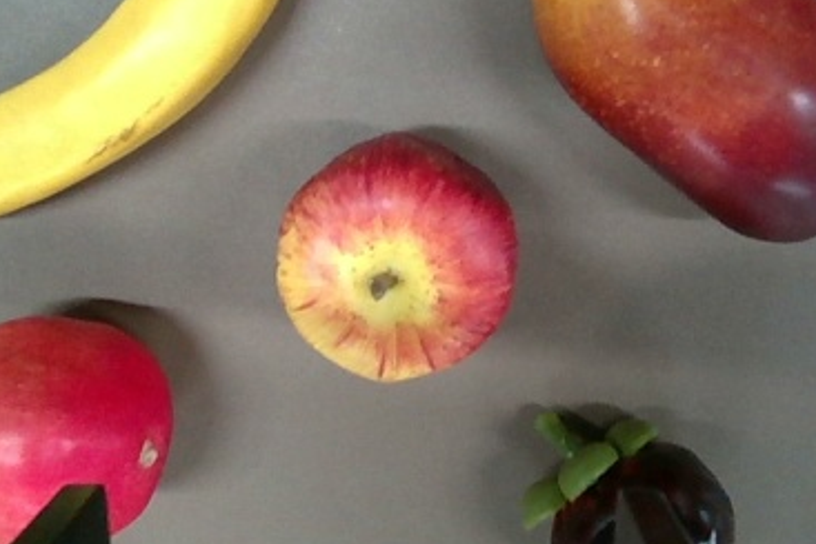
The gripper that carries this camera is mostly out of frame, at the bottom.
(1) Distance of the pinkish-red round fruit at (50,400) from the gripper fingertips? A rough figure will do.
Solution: Around 13 cm.
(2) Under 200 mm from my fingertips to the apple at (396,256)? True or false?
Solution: True.
